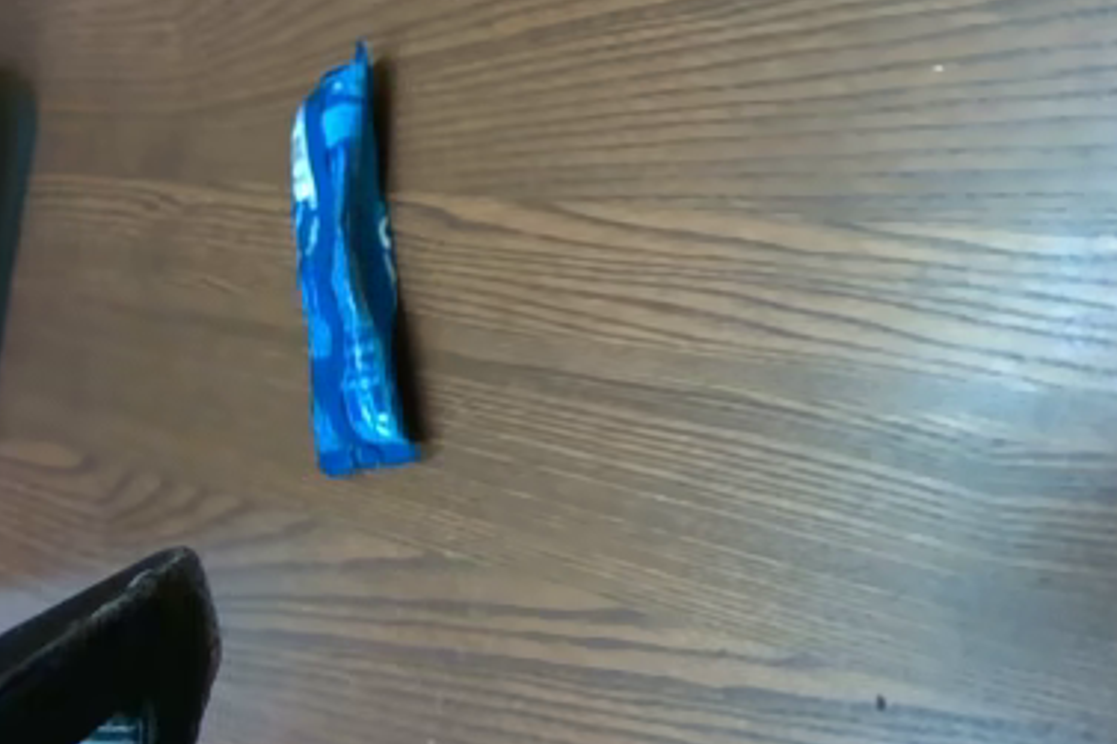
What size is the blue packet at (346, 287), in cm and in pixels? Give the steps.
Real span ≈ 18.6 cm
Opposite edges: (322, 80), (368, 468)
Apparent span = √((368 - 322)² + (468 - 80)²) = 391 px
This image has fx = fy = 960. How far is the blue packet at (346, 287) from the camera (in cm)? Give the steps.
Depth = focal length × real span / apparent span = 960 × 18.6 / 391 = 45.7 cm
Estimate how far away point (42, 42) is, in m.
0.618
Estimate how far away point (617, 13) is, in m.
0.424
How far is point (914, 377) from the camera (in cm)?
34.9
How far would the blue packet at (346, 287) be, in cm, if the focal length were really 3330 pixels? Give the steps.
Depth = focal length × real span / apparent span = 3330 × 18.6 / 391 = 158.4 cm
